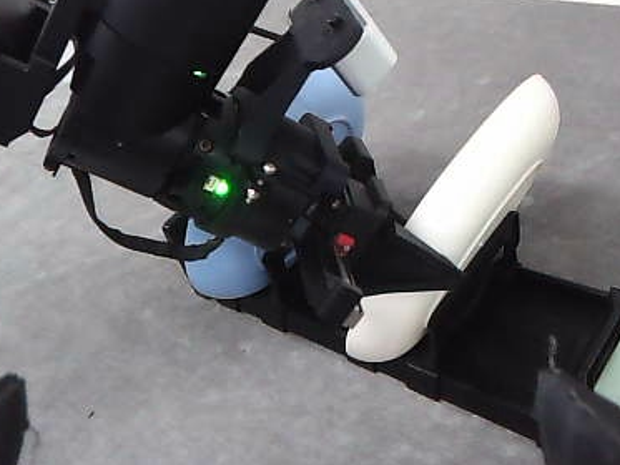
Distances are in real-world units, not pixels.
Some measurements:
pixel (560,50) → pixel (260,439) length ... 48 centimetres
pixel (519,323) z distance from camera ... 51 centimetres
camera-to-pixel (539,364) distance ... 49 centimetres
